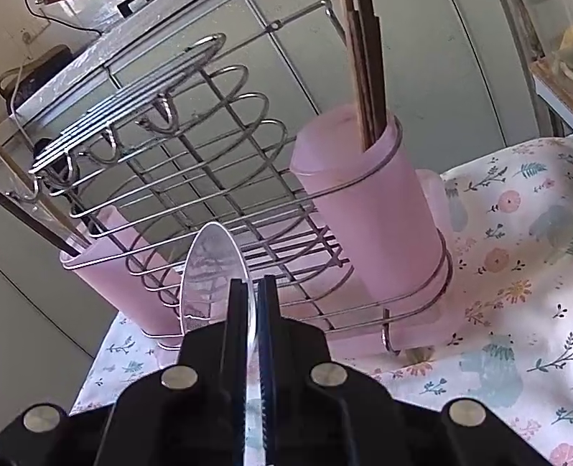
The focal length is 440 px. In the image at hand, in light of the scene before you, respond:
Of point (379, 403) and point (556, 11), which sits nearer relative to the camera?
point (379, 403)

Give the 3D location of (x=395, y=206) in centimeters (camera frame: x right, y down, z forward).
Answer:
(5.6, -1.3, 22.4)

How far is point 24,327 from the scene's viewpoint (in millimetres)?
943

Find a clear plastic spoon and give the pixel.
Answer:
(210,267)

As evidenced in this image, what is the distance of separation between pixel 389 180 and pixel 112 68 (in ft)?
3.123

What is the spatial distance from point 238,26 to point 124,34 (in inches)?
10.53

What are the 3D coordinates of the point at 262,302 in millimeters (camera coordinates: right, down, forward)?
(-6, 19, 117)

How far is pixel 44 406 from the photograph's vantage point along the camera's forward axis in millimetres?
69

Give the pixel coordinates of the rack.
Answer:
(199, 188)

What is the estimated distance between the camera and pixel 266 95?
97.6 centimetres

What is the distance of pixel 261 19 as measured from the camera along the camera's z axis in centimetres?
86.2

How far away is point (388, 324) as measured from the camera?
28.4cm

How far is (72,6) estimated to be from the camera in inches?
53.96

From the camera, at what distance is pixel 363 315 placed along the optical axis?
297 mm

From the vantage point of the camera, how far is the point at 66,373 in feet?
3.336

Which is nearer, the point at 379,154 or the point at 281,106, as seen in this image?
the point at 379,154

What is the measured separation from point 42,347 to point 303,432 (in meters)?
1.121

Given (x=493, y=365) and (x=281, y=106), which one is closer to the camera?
(x=493, y=365)

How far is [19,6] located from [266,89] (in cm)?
121.9
